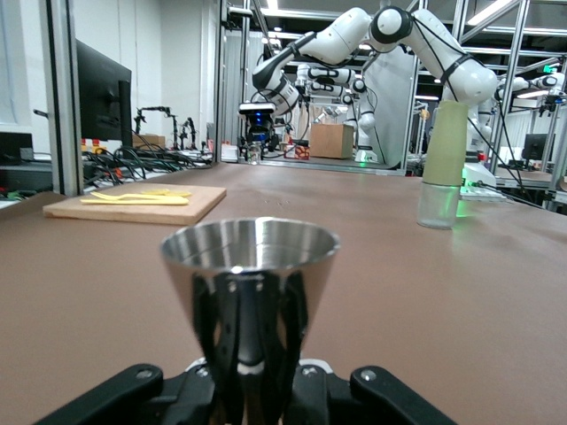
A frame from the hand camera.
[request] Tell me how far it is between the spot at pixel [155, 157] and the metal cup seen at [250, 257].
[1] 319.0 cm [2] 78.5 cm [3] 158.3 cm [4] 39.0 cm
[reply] 3
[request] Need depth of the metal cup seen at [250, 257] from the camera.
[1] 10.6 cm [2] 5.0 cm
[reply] 1
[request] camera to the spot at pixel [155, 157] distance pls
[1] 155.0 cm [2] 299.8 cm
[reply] 1
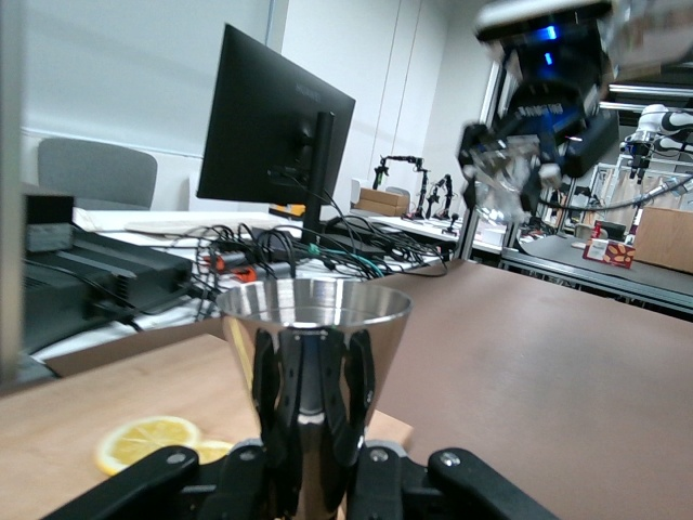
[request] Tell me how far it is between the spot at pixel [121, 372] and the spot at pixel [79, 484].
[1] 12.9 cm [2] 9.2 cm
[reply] 1
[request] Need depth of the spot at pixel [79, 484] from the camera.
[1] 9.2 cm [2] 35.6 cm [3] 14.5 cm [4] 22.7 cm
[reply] 4
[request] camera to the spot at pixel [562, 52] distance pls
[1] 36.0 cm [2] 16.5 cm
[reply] 1
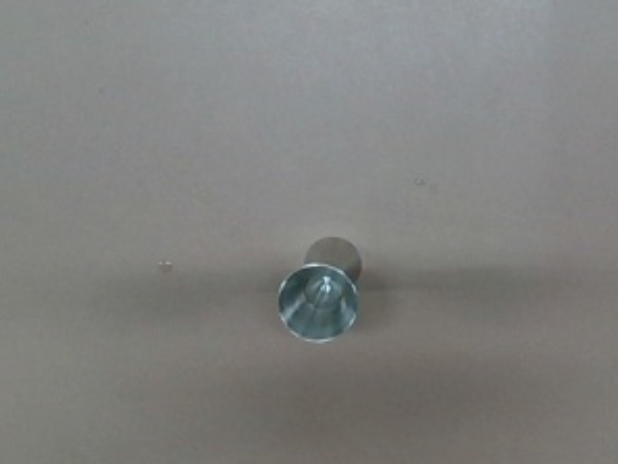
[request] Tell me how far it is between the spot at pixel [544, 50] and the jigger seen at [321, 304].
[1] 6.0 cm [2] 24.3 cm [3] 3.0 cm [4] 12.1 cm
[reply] 2
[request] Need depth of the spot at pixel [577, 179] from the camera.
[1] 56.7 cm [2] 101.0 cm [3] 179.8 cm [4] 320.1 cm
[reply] 1
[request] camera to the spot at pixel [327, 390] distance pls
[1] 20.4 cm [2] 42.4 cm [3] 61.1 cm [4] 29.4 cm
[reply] 3
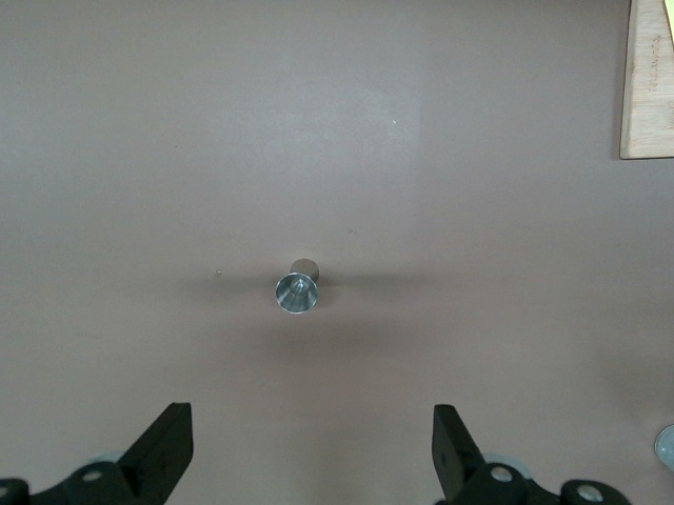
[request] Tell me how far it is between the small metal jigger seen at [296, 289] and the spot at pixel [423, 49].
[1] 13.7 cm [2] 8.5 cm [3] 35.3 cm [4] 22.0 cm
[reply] 3
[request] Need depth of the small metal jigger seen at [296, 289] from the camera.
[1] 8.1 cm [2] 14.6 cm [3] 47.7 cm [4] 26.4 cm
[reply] 3
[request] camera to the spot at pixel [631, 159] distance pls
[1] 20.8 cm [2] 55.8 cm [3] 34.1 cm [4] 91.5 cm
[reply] 2
